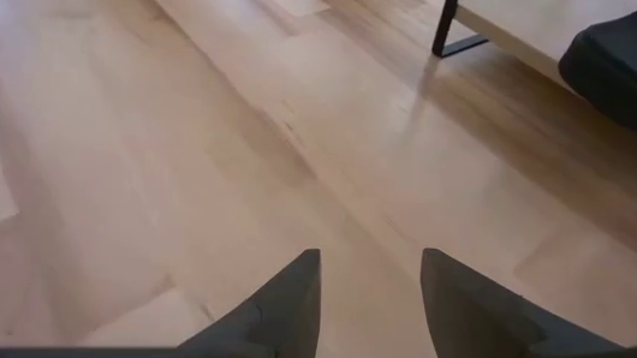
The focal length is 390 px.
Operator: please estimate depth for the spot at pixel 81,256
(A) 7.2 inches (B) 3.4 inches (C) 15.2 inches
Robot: A
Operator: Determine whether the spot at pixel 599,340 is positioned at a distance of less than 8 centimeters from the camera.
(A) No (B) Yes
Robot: B
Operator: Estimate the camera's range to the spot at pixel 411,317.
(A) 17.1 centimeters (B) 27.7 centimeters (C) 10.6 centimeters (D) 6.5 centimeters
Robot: A
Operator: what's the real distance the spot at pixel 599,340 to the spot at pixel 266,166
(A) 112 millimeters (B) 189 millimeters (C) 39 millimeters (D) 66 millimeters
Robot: B
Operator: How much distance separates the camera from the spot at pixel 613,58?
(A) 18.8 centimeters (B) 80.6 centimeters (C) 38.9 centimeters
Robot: A
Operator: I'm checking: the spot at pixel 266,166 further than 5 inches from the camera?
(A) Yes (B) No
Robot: A
